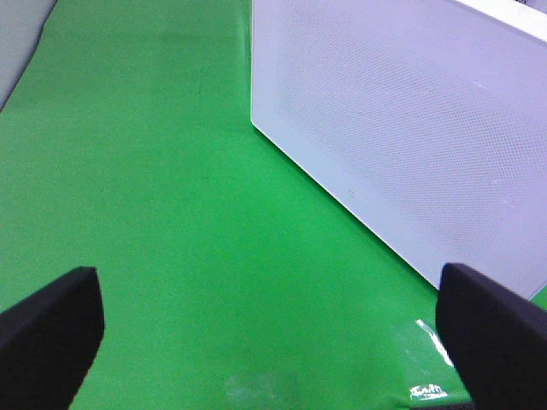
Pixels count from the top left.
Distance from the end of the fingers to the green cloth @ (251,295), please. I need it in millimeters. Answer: 261 millimetres.
